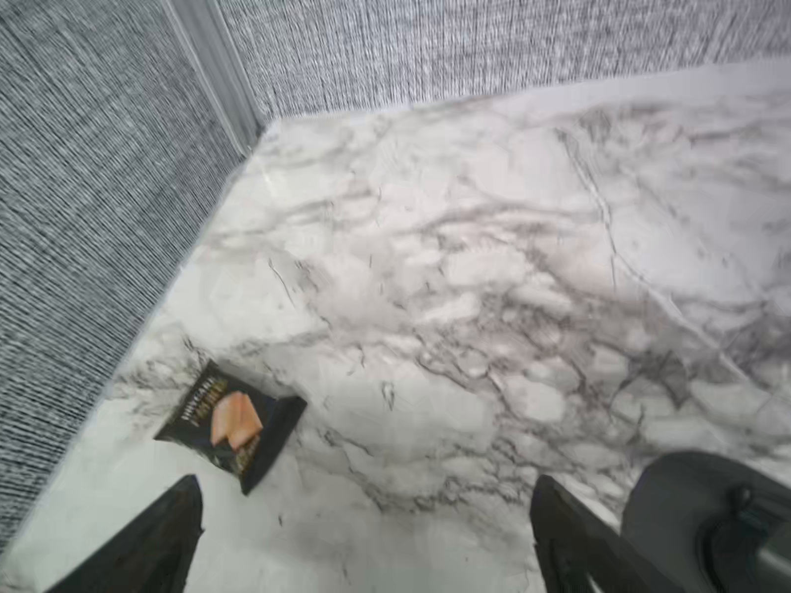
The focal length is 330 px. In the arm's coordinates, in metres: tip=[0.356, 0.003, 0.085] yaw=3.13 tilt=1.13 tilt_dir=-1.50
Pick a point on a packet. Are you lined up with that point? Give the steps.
Packet: at (235, 423)
Going straight down, the gripper lands at: (390, 523)
Offset right in the picture: about -0.078 m
Offset up in the picture: about 0.042 m
Picture right, in the arm's axes = (cos(yaw), sin(yaw)) = (cos(3.13), sin(3.13)) = (-1.000, 0.012)
Picture up, in the arm's axes = (-sin(yaw), cos(yaw)) = (-0.012, -1.000)
Move = offset right * picture right + offset up * picture up = -0.078 * (-1.000, 0.012) + 0.042 * (-0.012, -1.000) = (0.077, -0.043) m
Target = tip + move = (0.356, 0.003) + (0.077, -0.043) = (0.433, -0.040) m
Distance to move = sqrt(0.077^2 + (-0.043)^2) = 0.088 m
Lined up (within 0.02 m)? 0.088 >= 0.02, so no
